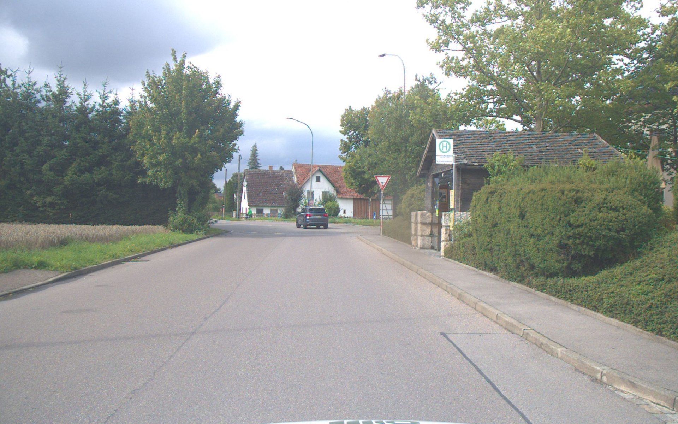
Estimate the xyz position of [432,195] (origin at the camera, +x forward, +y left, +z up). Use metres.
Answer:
(20.53, -3.16, 0.46)

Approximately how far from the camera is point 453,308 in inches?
350

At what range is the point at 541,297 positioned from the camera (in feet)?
30.5

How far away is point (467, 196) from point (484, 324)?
9.29 metres

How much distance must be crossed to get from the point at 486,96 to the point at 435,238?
280 inches

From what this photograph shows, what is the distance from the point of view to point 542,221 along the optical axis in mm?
9120

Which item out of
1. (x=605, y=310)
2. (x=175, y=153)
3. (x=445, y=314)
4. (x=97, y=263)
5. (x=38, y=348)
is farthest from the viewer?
(x=175, y=153)

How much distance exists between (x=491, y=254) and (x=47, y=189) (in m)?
29.6

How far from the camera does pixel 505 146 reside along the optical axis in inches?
691

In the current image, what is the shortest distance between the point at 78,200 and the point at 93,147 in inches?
127

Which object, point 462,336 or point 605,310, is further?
point 605,310

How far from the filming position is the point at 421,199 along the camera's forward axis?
74.9 feet

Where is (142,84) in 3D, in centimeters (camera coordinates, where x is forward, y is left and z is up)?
(3236, 1145, 671)

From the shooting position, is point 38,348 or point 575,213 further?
point 575,213

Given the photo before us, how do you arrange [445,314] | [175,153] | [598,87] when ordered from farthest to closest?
[175,153] → [598,87] → [445,314]

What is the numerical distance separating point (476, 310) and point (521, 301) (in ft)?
2.49

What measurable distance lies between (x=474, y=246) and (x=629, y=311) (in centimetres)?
650

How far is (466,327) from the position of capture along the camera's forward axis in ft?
24.3

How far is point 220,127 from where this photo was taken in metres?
31.6

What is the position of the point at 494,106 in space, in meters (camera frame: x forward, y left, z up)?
(24.88, -6.53, 4.23)

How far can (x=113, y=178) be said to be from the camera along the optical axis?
3356cm

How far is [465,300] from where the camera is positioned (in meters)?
9.65

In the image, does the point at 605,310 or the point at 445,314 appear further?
the point at 445,314
